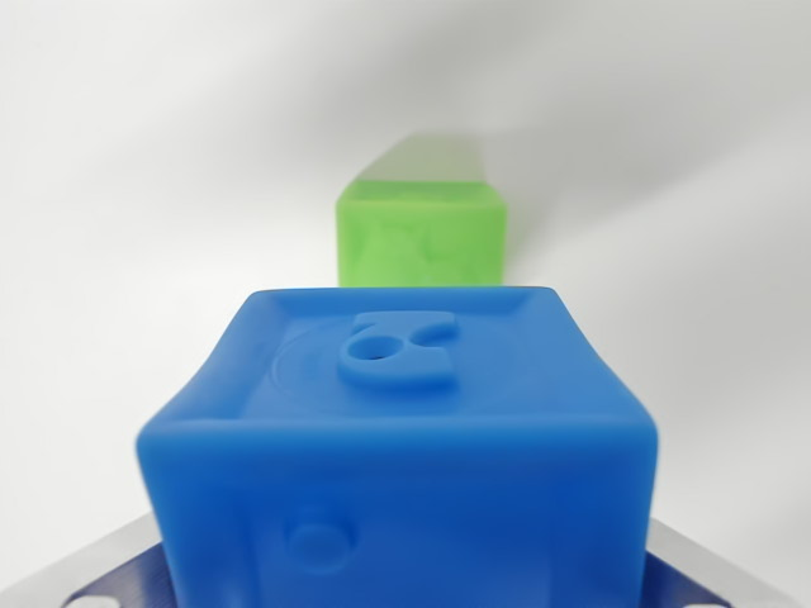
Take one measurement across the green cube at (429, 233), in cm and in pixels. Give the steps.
True size ≈ 5.3 cm
Endpoints: (338, 233), (503, 233)
Size in the image = 503 − 338 = 165 px
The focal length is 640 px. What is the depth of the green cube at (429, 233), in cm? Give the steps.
Depth = focal length × true size / size in the image = 640 × 5.3 / 165 = 20.6 cm
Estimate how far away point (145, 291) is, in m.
0.265
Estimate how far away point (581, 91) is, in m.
0.239
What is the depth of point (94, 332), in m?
0.270
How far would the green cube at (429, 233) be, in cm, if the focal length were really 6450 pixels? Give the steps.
Depth = focal length × true size / size in the image = 6450 × 5.3 / 165 = 207.2 cm
